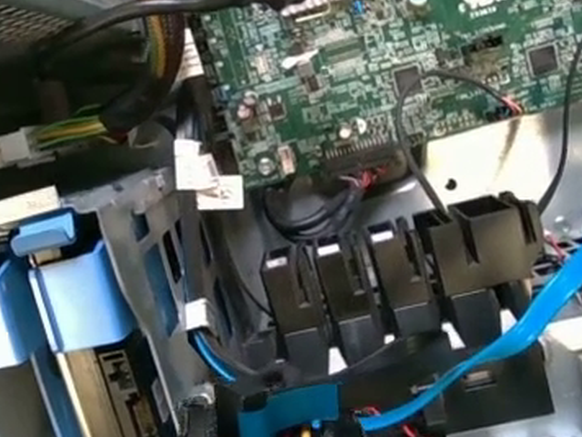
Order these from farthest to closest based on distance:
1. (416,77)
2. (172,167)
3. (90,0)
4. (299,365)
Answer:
1. (416,77)
2. (172,167)
3. (299,365)
4. (90,0)

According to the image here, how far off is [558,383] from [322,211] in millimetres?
115

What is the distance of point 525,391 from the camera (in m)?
0.239

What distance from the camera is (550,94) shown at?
0.300 metres

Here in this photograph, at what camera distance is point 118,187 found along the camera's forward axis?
210 mm

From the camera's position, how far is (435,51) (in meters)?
0.295

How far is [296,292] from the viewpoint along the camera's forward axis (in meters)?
0.243

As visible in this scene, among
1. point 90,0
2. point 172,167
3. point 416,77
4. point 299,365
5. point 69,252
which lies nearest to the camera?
point 69,252

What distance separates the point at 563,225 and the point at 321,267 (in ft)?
0.479

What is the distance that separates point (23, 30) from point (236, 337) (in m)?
0.149

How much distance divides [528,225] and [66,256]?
0.157 m

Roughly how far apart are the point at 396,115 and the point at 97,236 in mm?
151

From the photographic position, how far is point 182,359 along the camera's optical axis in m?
0.220

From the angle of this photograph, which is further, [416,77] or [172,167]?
[416,77]

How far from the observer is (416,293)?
24.1cm

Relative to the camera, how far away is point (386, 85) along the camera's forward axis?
0.984 feet

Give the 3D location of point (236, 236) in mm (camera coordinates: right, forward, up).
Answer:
(-28, 318, -9)

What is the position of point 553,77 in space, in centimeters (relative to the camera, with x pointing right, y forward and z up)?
(11.7, 29.9, 6.3)

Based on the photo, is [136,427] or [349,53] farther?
[349,53]

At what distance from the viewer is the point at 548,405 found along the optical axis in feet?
0.785

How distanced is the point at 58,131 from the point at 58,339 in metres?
0.087

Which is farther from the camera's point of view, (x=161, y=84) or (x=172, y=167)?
(x=172, y=167)

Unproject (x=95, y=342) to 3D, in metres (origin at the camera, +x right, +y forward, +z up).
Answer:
(-0.056, 0.181, -0.036)
